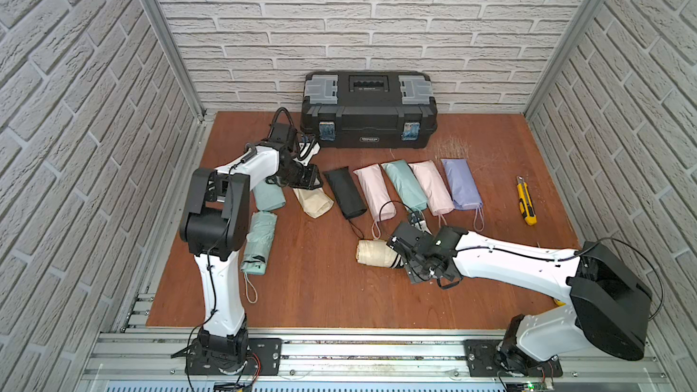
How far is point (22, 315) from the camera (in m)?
0.588
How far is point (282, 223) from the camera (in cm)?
96.4
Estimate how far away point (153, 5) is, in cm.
93.5
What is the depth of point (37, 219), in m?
0.611
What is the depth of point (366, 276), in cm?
87.1
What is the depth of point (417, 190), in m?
1.000
